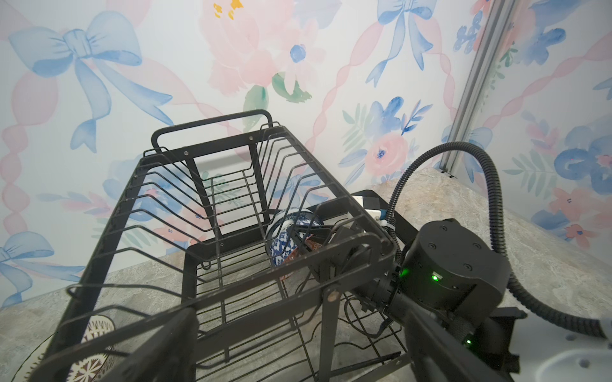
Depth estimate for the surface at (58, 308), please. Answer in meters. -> It's about 0.401 m away.
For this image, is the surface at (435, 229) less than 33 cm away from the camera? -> Yes
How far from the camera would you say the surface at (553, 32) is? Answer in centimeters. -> Approximately 42.9 cm.
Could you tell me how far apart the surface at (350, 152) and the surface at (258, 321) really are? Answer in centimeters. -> About 49.3 cm apart.
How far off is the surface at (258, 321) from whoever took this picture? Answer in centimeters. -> Its depth is about 12.3 cm.
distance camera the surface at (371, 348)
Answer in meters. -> 0.307 m or so.
